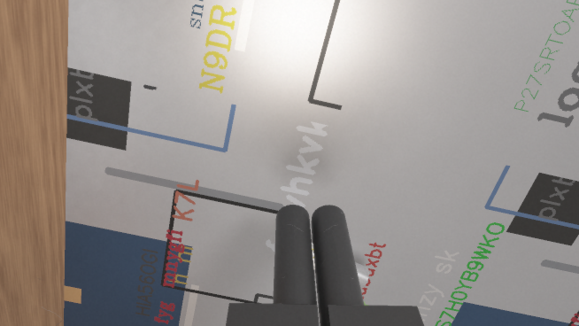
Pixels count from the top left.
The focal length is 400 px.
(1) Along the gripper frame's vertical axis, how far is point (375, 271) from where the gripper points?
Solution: Down: 46 millimeters
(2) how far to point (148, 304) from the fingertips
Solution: 109 millimeters
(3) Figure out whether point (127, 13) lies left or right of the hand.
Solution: Left
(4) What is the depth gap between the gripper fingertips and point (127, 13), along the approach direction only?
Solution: 27 millimeters
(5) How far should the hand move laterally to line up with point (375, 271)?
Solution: Right: 34 millimeters
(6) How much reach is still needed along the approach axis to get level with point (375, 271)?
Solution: 21 millimeters
